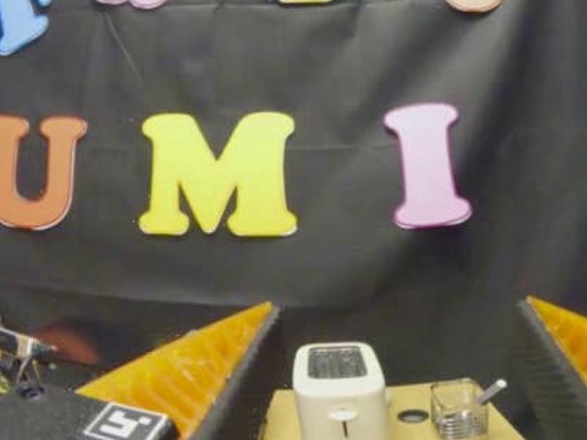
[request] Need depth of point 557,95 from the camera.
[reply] 91.4 cm.
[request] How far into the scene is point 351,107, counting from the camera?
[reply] 99.3 cm.
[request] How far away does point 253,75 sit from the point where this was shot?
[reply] 101.6 cm.
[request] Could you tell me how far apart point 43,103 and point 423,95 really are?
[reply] 90.6 cm.
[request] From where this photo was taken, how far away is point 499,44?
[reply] 91.3 cm.
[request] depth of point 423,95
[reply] 97.2 cm.
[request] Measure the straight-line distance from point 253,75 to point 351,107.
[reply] 24.3 cm.
